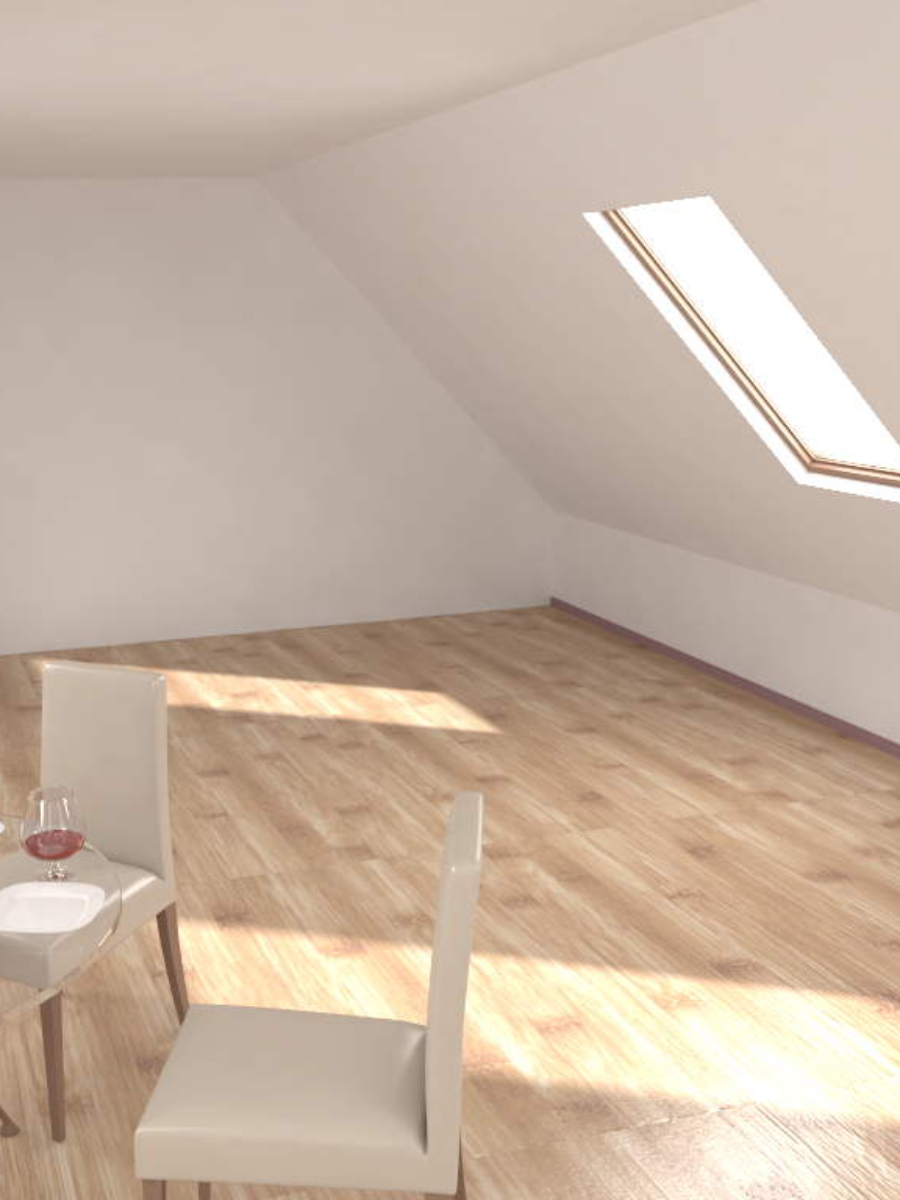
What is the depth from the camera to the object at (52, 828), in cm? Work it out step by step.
Edges: (52, 787), (52, 881)
Physical span across the line of sight ≈ 19.6 cm
Apparent span = 881 - 787 = 94 px
Focal length ≈ 1390 px
Depth = focal length * physical span / apparent span = 1390 * 19.6 / 94 = 289.8 cm
